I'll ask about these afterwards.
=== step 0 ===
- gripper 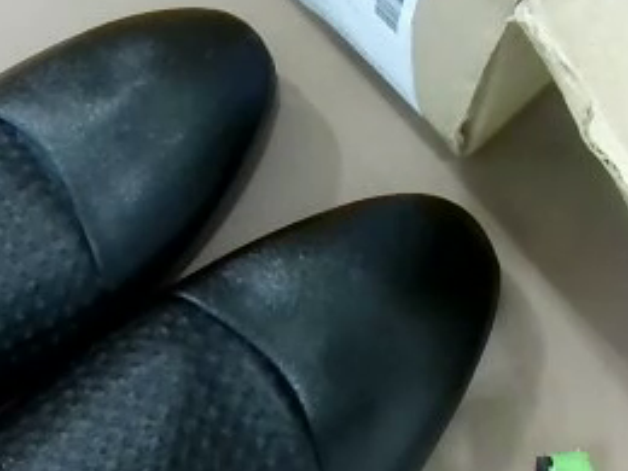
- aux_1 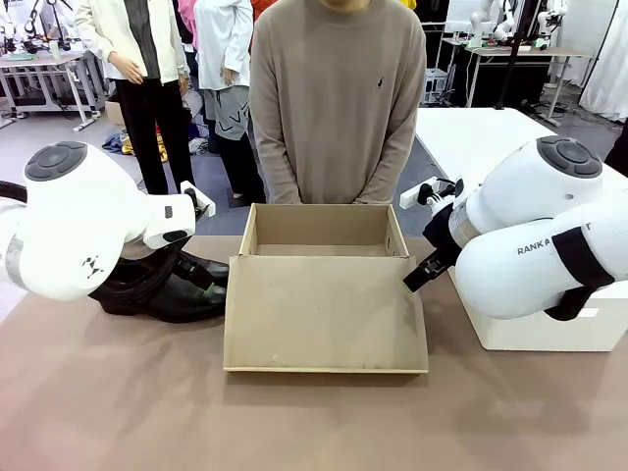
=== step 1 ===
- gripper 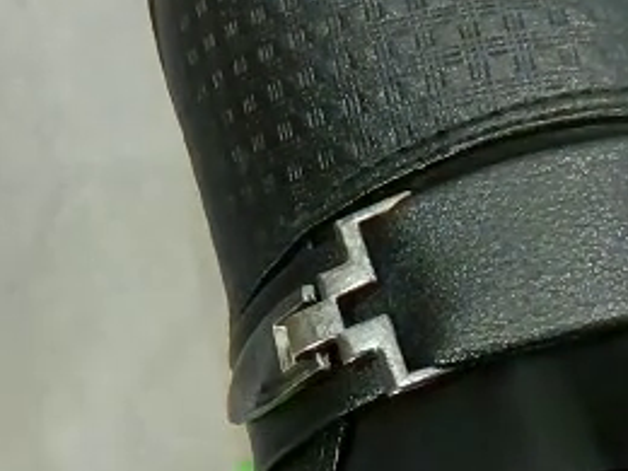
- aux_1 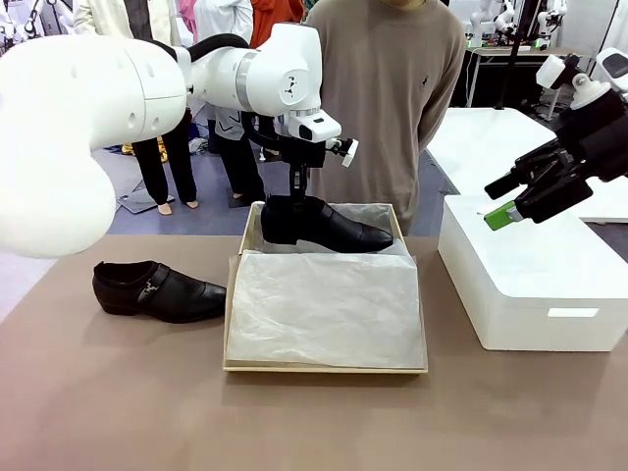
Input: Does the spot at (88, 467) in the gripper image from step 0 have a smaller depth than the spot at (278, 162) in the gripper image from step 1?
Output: Nope
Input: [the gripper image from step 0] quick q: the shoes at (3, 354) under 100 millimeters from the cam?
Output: Nope
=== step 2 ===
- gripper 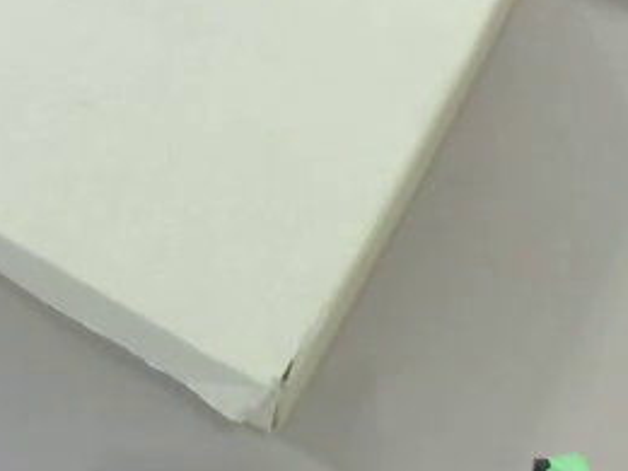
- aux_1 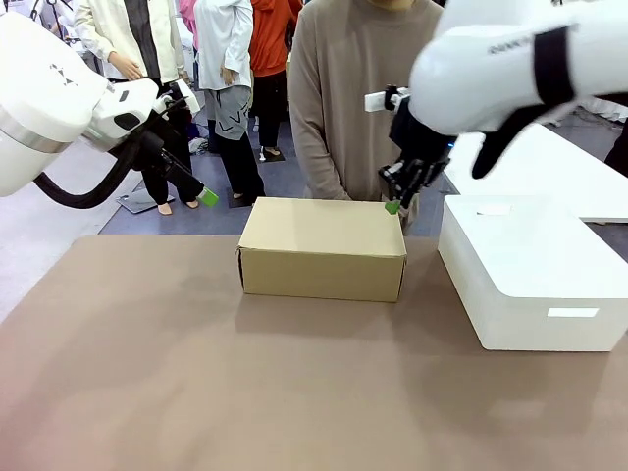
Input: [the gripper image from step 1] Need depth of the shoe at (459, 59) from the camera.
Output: ~107 millimeters
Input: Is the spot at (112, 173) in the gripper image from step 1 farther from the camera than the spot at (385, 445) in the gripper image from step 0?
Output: Yep
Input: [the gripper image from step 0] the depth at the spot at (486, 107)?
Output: ~197 millimeters
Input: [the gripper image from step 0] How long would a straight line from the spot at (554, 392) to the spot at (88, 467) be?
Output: ~132 millimeters
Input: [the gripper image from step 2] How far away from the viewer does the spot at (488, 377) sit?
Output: ~415 millimeters
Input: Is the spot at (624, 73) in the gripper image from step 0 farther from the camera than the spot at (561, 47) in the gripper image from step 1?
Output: Yep
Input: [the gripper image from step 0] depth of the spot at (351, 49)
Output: ~258 millimeters
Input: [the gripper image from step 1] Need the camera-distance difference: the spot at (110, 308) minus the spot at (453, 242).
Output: ~154 millimeters
